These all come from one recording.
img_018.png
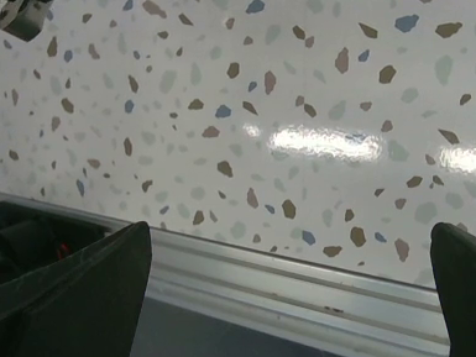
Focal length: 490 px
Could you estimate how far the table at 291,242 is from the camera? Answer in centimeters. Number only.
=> 47.0
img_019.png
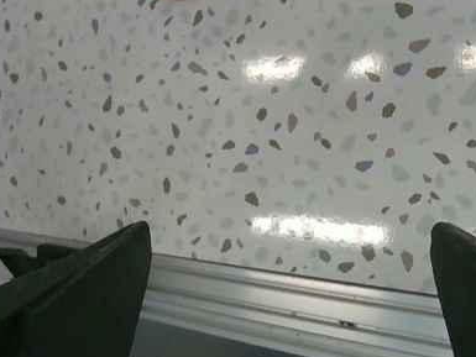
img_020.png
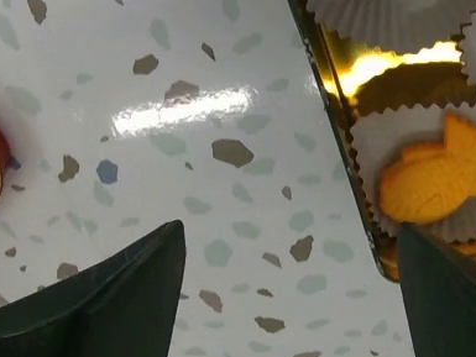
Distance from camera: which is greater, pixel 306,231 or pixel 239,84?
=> pixel 306,231
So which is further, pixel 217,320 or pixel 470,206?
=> pixel 217,320
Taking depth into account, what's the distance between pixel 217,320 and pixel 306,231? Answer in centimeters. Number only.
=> 9.8
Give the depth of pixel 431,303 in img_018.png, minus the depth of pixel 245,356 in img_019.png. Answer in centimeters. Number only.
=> -17.6
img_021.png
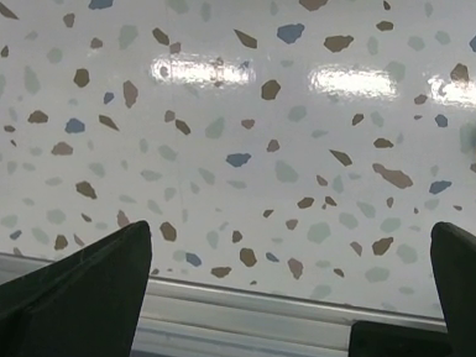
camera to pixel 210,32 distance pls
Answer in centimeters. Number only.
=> 33.4
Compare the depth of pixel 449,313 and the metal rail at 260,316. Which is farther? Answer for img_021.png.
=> metal rail at 260,316
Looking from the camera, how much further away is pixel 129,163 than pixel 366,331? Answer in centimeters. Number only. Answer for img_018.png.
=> 11.4
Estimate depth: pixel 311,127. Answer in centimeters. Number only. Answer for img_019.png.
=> 51.6
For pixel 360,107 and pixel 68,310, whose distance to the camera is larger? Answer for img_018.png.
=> pixel 360,107
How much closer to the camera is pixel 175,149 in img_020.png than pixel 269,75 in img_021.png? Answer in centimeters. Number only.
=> 8.3
